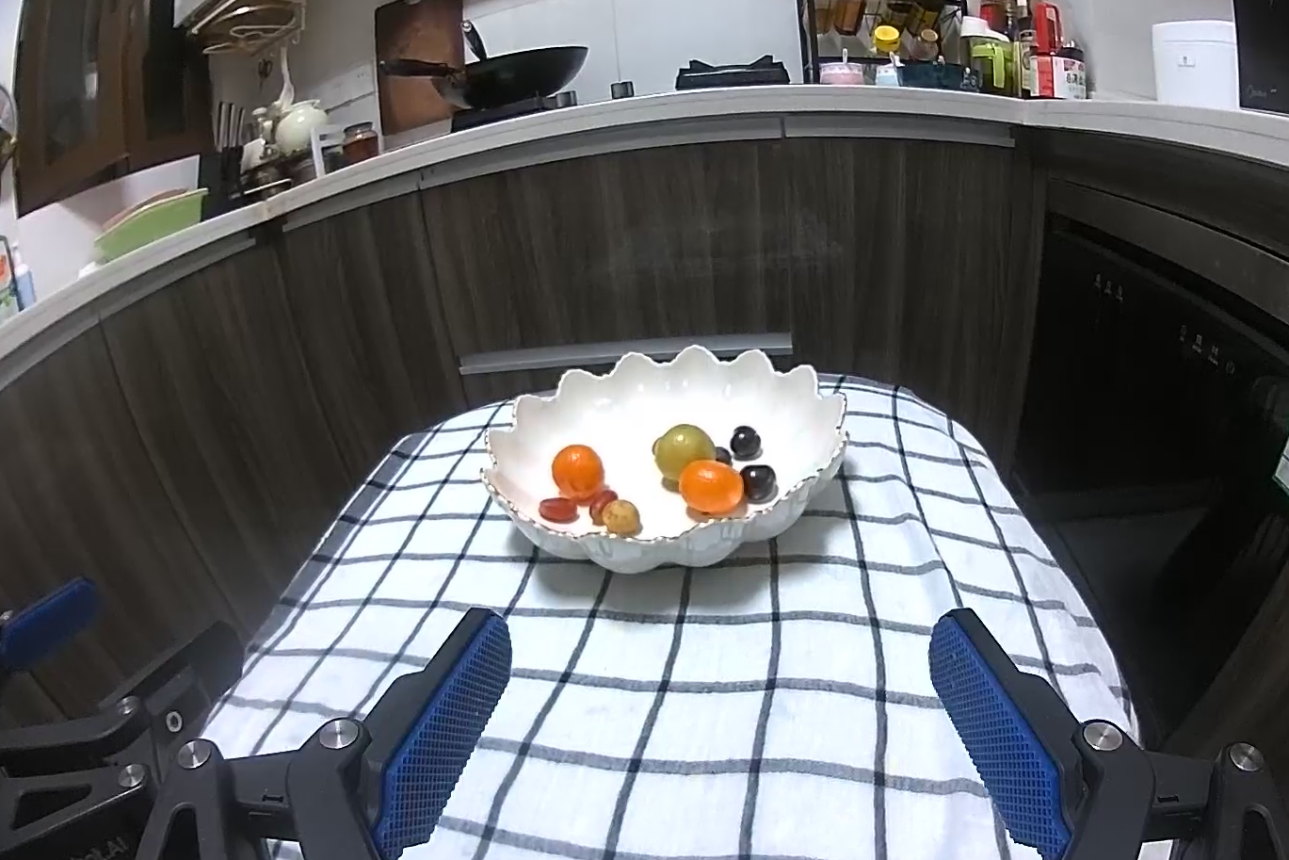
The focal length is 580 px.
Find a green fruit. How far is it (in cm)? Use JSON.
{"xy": [683, 446], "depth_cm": 44.5}
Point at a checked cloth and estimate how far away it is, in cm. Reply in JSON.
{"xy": [719, 800], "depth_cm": 24.1}
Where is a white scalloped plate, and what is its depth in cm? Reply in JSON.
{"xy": [620, 413], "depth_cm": 54.1}
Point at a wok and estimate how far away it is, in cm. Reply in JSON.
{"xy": [531, 73], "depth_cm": 87.3}
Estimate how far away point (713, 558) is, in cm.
35.4
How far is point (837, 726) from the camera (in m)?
0.272
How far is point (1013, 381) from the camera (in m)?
0.888
